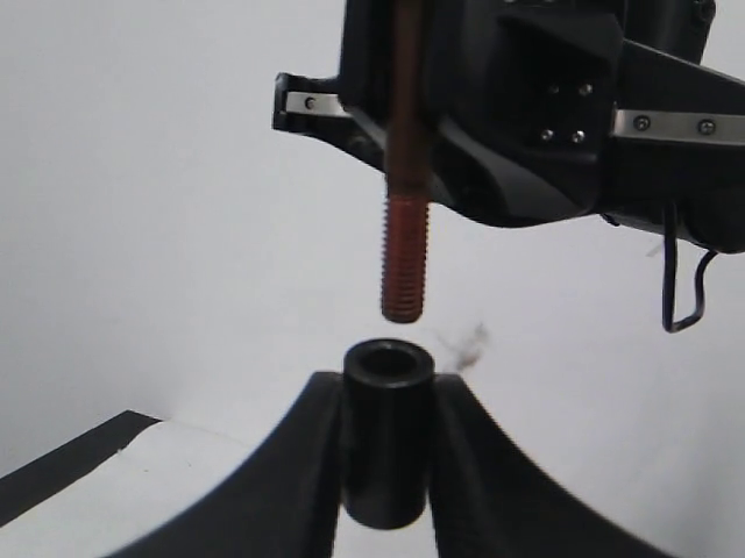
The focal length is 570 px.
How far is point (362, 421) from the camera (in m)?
0.10
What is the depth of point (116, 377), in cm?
87.5
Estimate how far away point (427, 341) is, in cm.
70.9
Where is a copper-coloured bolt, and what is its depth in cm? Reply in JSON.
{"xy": [406, 222], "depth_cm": 11.0}
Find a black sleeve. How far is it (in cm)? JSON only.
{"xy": [387, 446], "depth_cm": 10.3}
